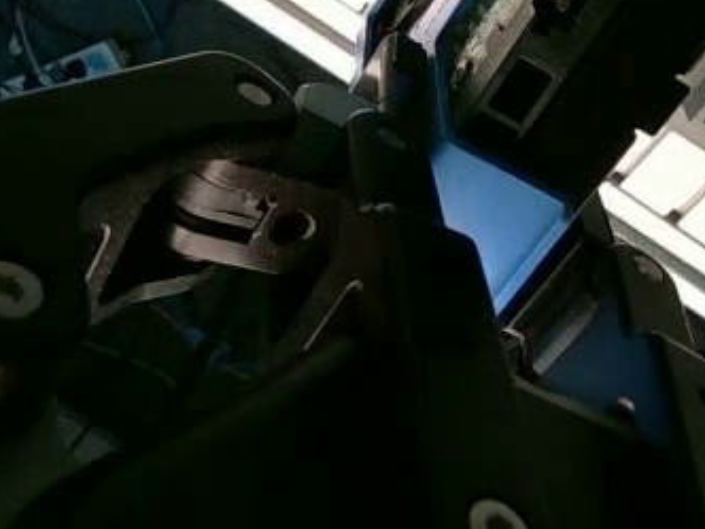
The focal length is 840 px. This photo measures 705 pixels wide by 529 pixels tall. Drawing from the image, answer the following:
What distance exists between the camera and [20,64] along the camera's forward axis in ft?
4.66

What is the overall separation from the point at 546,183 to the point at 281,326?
52mm

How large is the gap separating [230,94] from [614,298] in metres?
0.06

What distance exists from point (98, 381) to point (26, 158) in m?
1.76

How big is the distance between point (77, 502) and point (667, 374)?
0.223 ft

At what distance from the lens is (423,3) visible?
0.19 meters

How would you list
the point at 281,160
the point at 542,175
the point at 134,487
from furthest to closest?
the point at 542,175, the point at 281,160, the point at 134,487

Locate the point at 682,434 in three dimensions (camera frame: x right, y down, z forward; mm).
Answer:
(36, 18, 91)

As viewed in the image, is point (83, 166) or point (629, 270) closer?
point (83, 166)

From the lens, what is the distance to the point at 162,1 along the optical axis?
131.8cm

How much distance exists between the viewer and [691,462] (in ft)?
0.29

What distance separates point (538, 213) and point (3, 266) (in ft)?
0.28

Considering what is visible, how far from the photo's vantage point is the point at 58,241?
7.8 centimetres

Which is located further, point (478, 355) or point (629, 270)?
point (629, 270)

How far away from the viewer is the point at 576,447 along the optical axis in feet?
0.30

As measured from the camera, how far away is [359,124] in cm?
11.8

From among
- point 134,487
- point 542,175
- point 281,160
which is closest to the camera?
point 134,487

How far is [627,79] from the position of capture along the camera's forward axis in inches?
4.94

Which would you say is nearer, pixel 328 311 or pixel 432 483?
pixel 432 483

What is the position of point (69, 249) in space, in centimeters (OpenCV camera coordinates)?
(-2.6, -0.1, 7.8)

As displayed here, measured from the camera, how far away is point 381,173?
0.360ft

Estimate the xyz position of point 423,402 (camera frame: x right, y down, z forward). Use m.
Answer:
(0.006, 0.012, 0.077)

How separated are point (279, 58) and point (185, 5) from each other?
168 mm
